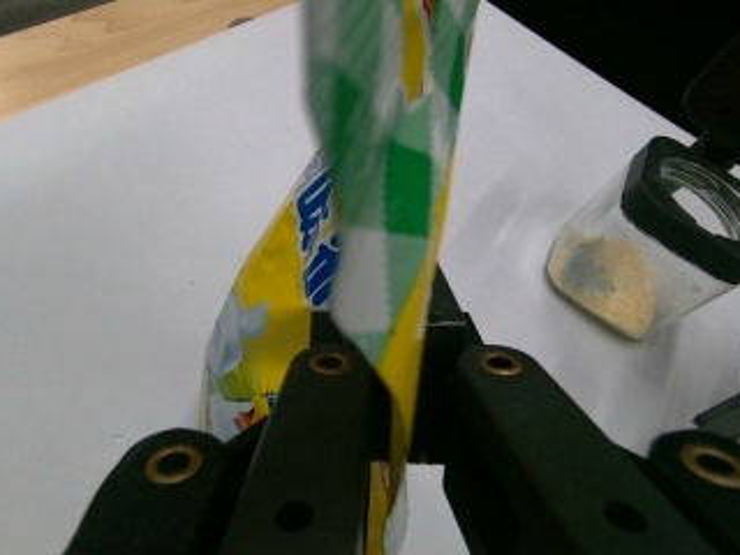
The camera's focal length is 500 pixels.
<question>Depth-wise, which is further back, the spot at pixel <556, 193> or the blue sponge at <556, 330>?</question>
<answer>Can't see any blue sponge.</answer>
<question>Not the pixel distance, the real one: how far is the spot at pixel <301, 114> from the spot at pixel <269, 183>, in inches?</question>
<answer>2.7</answer>
